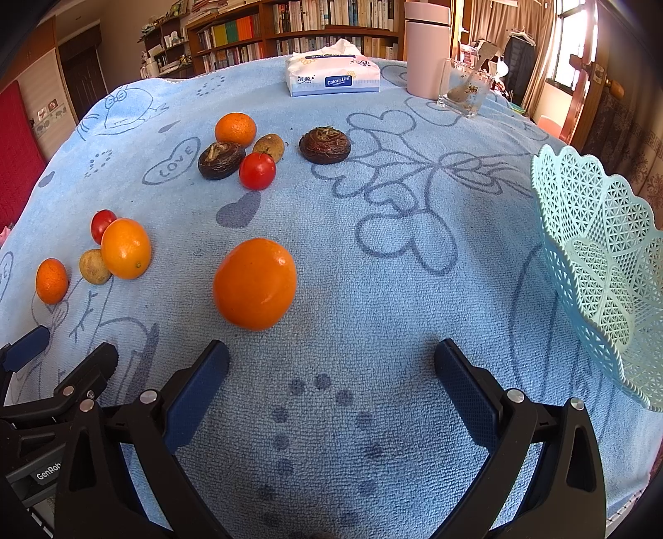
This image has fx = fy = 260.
### In this picture, how far from the camera is the spot at pixel (434, 396), in metres? Leave out the unit.
0.095

### From where this photo was taken, how far away is the spot at pixel (534, 322), in metres? Leave out the unit.
0.109

### The spot at pixel (318, 378) closer than the spot at pixel (375, 459)?
No

### What is the distance between the camera and the spot at pixel (237, 353), in metres? Leave out the unit.
0.110

### Estimate the camera's range to the spot at pixel (393, 382). I need it in metres. Leave out the unit.
0.100

